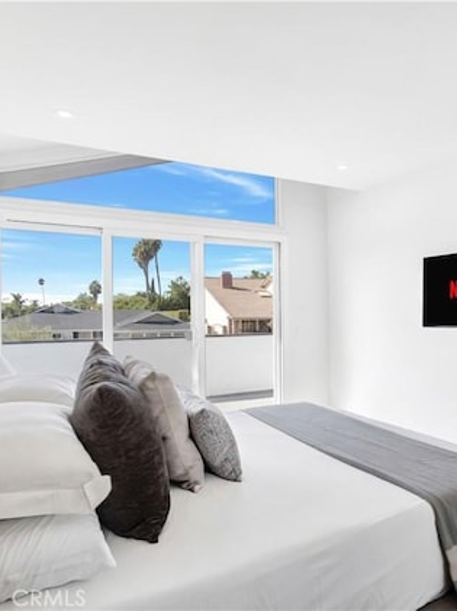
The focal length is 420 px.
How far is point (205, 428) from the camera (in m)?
1.575
